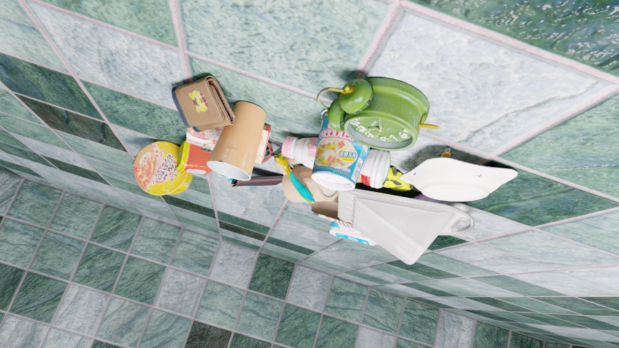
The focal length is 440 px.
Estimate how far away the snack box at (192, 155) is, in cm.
105.5
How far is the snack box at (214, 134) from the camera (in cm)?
84.0
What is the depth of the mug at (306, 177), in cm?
95.2
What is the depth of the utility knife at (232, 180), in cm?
116.5
